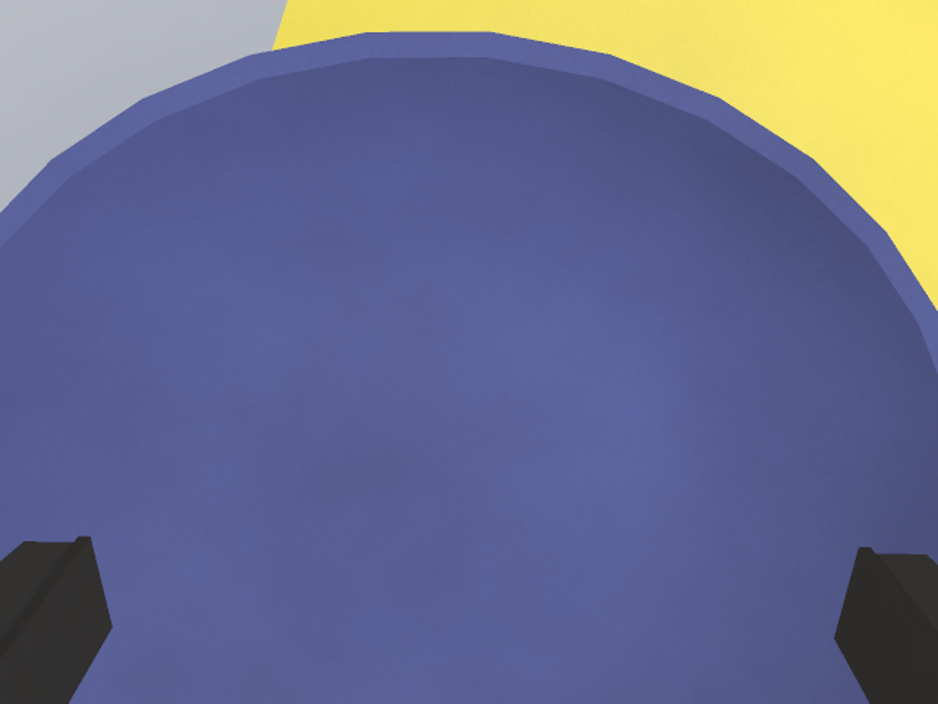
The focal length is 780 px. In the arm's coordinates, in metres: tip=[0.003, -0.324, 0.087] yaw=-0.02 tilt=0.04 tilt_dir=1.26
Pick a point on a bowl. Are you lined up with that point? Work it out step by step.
Bowl: at (460, 385)
Spot straight below the gripper: (471, 442)
Error right in the picture ≈ -0.002 m
Error up in the picture ≈ 0.013 m
Picture right, in the arm's axes = (cos(yaw), sin(yaw)) = (cos(-0.02), sin(-0.02)) = (1.000, -0.020)
Picture up, in the arm's axes = (-sin(yaw), cos(yaw)) = (0.020, 1.000)
Move = error right × picture right + error up × picture up = -0.002 × (1.000, -0.020) + 0.013 × (0.020, 1.000) = (-0.002, 0.013) m
Goal = tip + move = (0.003, -0.324) + (-0.002, 0.013) = (0.001, -0.311) m
Distance to move = √((-0.002)² + 0.013²) = 0.013 m
Lined up (within 0.02 m)? 0.013 < 0.02, so yes
